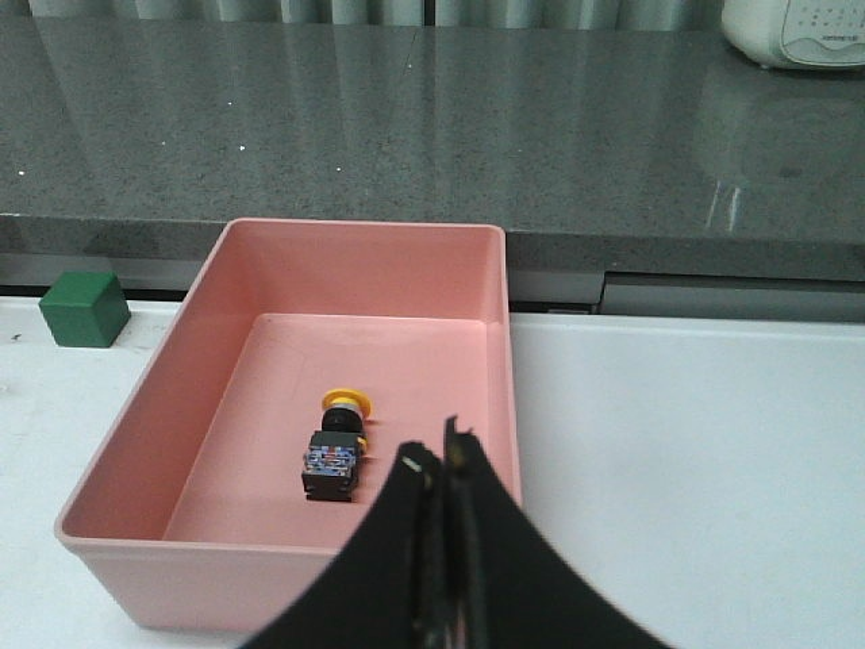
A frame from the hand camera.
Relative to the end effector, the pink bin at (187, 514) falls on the left.
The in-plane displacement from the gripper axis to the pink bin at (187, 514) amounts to 6.7 in left and 8.8 in down.
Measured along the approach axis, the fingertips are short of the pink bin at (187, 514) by 11.1 in.
